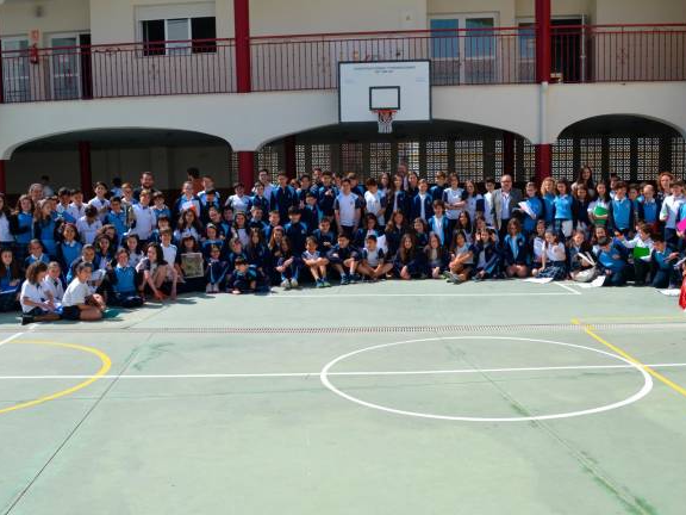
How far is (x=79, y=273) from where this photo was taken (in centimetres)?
1091

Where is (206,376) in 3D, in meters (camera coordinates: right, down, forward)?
(-1.39, 1.21, 7.94)

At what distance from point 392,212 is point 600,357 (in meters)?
6.50

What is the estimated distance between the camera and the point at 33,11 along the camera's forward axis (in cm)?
2040

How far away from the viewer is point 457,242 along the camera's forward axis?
13.9 meters

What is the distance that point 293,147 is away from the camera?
19.9 meters

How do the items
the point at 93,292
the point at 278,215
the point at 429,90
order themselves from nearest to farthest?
the point at 93,292, the point at 278,215, the point at 429,90

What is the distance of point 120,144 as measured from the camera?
2304 centimetres

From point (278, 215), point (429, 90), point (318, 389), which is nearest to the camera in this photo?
point (318, 389)

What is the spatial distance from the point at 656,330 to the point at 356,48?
11.1 metres

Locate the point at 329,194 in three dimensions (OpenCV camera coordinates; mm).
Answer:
(-250, -1145, 14195)

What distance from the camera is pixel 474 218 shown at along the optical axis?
46.4 ft

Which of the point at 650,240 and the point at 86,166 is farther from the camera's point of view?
the point at 86,166

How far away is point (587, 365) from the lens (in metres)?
8.00

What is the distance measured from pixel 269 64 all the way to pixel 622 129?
9511 mm

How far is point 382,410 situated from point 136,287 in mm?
6620

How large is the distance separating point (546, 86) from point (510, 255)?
14.0ft

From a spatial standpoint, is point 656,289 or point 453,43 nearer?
point 656,289

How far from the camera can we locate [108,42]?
64.4 ft

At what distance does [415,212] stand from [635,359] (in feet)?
22.2

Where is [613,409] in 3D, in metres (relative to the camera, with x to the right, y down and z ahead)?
(2.29, 1.29, 6.52)

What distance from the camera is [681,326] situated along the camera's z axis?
9.84 m

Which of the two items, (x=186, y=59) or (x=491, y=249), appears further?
(x=186, y=59)
